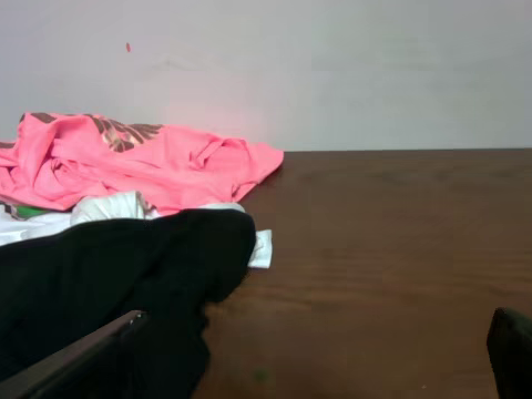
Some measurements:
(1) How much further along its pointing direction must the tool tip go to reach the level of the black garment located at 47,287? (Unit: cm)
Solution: 13.5
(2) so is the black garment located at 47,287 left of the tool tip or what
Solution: yes
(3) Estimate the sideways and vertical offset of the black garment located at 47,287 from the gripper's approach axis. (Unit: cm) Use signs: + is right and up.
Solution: (-19.5, -10.0)
